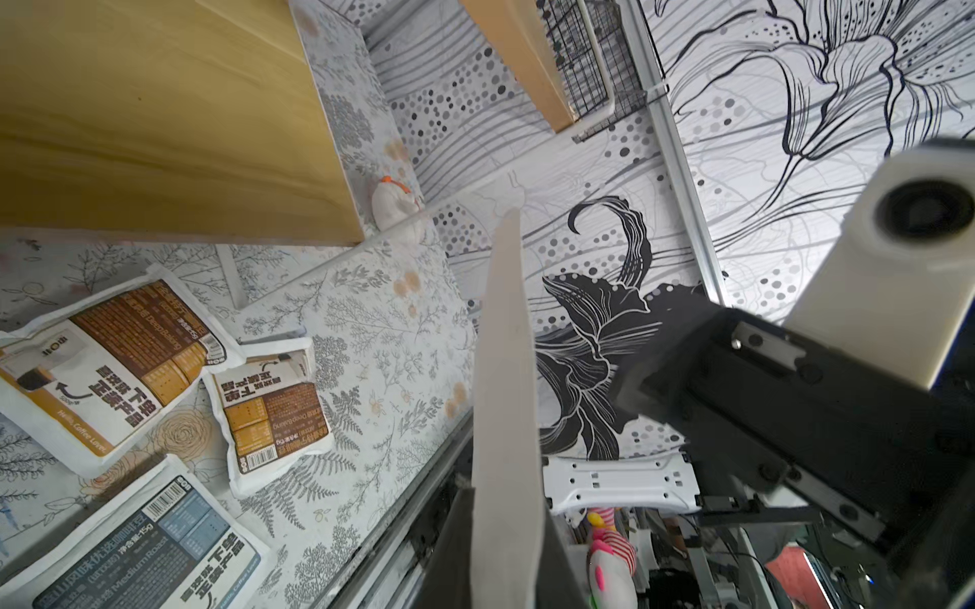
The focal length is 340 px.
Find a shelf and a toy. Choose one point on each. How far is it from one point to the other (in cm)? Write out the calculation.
Shelf: at (158, 115), depth ≈ 16.8 cm
Toy: at (393, 203), depth ≈ 50.9 cm
Gap in the image plane ≈ 5.7 cm
Depth gap = 50.9 − 16.8 = 34.1 cm
Total distance = √(gap in the image plane² + depth gap²) = √(5.7² + 34.1²) = 34.6 cm
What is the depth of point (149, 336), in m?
0.244
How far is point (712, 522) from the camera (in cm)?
41.1
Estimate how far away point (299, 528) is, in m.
0.321
